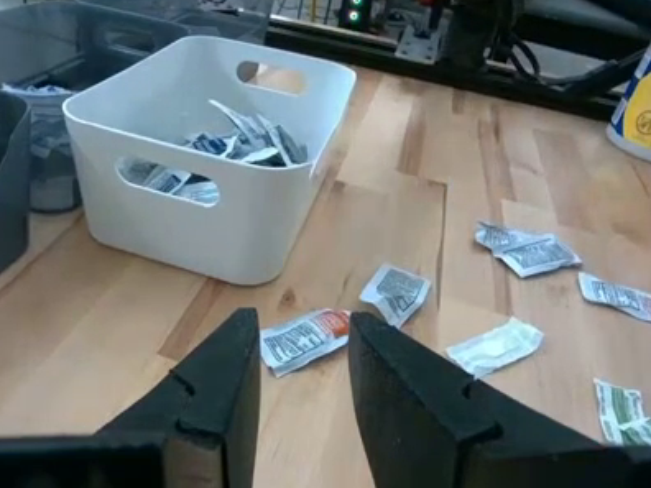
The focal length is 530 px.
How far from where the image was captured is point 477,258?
36.2 cm

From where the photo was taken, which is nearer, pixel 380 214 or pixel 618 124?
pixel 380 214

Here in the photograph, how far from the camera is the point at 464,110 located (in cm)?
58.2

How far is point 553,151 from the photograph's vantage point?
1.753 feet

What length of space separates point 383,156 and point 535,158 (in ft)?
0.495

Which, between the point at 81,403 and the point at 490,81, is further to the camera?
the point at 490,81

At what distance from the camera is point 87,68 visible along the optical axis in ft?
1.500

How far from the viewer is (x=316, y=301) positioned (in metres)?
0.297

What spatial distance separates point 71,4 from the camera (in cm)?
43.1

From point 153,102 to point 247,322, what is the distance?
0.295 metres

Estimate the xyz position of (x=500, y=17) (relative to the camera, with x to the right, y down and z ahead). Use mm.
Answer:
(198, -260, 632)

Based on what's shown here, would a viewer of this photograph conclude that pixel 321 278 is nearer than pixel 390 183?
Yes

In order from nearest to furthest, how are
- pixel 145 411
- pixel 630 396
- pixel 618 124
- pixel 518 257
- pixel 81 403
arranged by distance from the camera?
1. pixel 145 411
2. pixel 81 403
3. pixel 630 396
4. pixel 518 257
5. pixel 618 124

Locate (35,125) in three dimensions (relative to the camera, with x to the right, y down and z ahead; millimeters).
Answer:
(-176, -72, 302)

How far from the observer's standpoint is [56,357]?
9.10 inches

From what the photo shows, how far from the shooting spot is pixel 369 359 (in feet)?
0.304

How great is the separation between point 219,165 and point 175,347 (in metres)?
0.090

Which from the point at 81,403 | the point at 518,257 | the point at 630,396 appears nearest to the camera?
the point at 81,403

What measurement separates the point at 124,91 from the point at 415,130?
0.292 meters

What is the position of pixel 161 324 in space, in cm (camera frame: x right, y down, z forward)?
(-8.2, 4.0, 25.9)

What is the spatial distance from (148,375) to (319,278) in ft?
0.382

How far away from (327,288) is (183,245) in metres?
0.086

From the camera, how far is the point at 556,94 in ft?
2.084
